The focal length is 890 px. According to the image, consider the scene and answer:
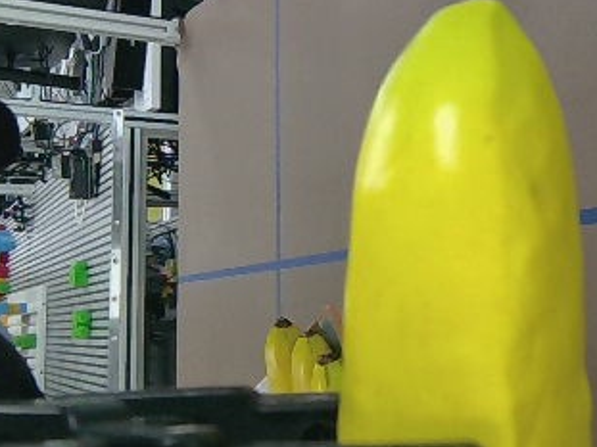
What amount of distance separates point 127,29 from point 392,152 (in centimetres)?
127.3

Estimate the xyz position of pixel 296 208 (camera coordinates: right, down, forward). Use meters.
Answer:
(-0.001, -0.017, 0.967)

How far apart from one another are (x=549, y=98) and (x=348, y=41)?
2.425 feet

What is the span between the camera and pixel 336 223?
0.876 m

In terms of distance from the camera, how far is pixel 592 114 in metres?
0.542

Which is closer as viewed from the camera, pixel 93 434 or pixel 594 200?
pixel 93 434

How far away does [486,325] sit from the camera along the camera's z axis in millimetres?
124

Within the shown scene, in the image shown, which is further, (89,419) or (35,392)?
(35,392)

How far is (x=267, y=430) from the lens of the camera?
18.8cm

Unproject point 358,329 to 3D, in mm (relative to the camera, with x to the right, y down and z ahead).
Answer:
(9, 16, 136)

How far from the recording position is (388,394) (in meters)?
0.131

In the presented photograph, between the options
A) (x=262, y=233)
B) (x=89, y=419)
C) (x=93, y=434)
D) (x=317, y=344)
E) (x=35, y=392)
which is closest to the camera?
(x=93, y=434)

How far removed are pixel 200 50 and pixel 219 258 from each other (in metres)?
0.317

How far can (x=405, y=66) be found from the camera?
14.2 centimetres

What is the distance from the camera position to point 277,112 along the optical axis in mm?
1026

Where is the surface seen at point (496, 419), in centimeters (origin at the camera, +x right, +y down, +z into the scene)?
(2.7, 2.7, 12.2)

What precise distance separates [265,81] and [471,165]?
0.947 metres

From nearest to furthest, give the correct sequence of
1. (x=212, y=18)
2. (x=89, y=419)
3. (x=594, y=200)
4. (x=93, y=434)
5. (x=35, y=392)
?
(x=93, y=434) < (x=89, y=419) < (x=35, y=392) < (x=594, y=200) < (x=212, y=18)

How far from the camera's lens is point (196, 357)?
1277 mm

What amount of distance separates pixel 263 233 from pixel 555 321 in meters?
0.929

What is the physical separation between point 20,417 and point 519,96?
0.090 metres

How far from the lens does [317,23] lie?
3.052 ft
